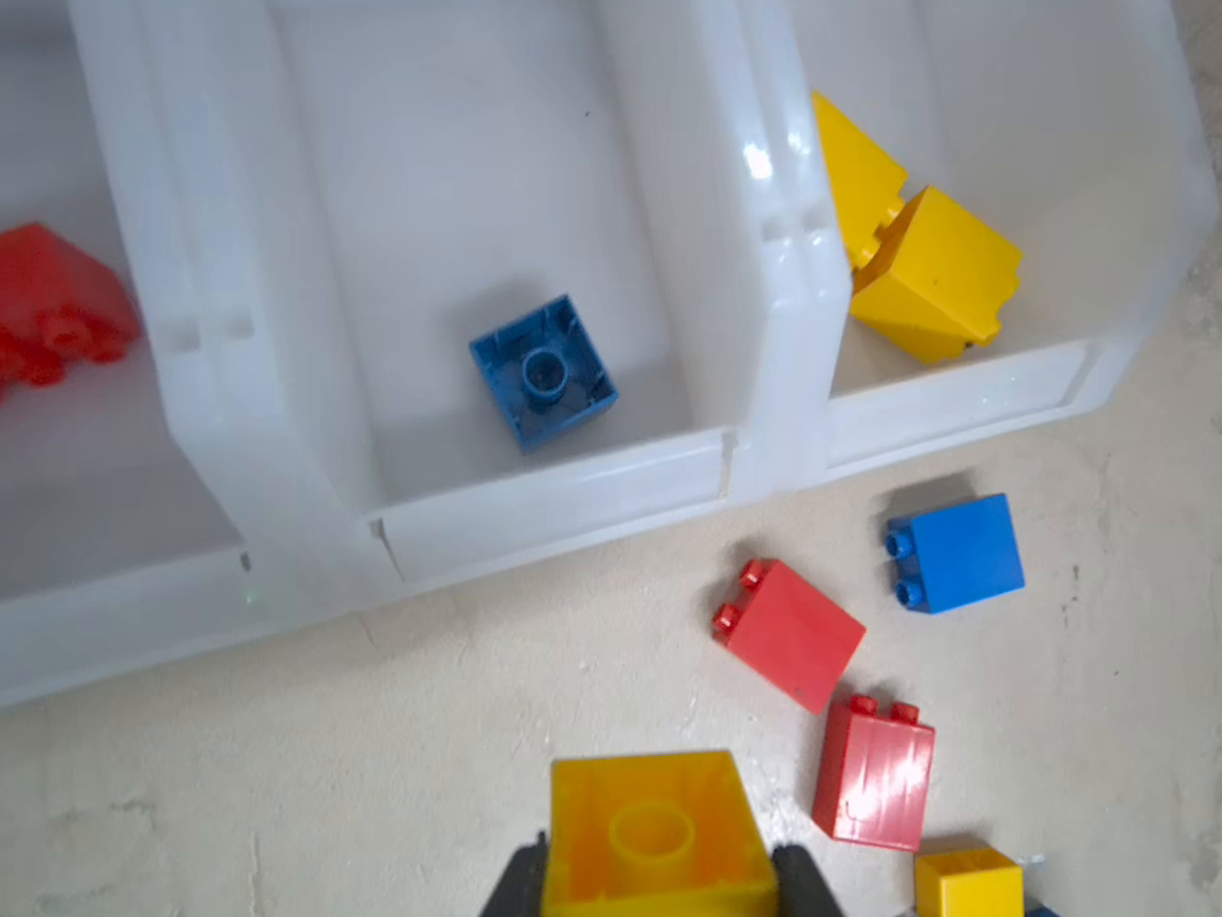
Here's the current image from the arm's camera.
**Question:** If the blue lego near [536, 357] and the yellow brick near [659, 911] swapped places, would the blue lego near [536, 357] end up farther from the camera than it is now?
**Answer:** no

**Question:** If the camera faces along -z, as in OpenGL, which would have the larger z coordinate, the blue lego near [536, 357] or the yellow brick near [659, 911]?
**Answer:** the yellow brick

